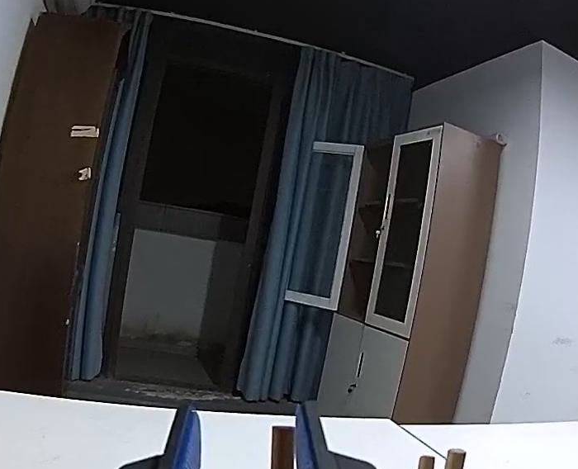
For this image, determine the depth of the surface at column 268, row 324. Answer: roughly 3.19 m
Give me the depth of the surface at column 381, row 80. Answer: roughly 3.50 m
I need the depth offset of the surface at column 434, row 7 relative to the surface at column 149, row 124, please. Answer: roughly -0.48 m
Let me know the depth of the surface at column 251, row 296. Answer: roughly 3.36 m
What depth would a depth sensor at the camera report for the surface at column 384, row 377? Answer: roughly 2.42 m
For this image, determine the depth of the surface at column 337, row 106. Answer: roughly 3.39 m
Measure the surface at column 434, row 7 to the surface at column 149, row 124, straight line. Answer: roughly 1.94 m
